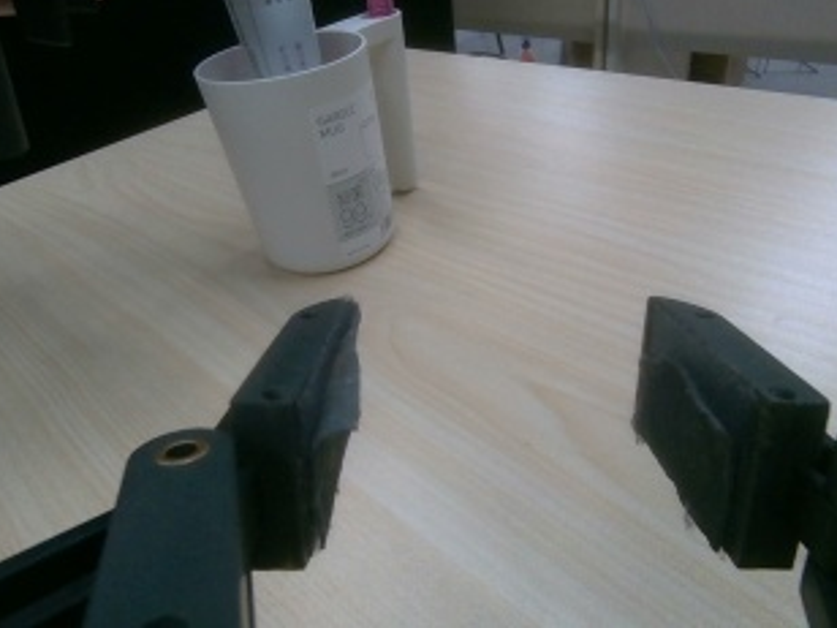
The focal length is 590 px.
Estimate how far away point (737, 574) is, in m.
0.153
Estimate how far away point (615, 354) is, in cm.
22.4
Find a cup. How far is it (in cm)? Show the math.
Pixel: (311, 153)
Edges: (231, 169), (380, 141)
Span in the image = √((380 − 231)² + (169 − 141)²) = 152 px
Physical span ≈ 6.8 cm
Distance = focal length × physical span ÷ span in the image = 590 × 6.8 ÷ 152 = 26.4 cm
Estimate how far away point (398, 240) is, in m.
0.308
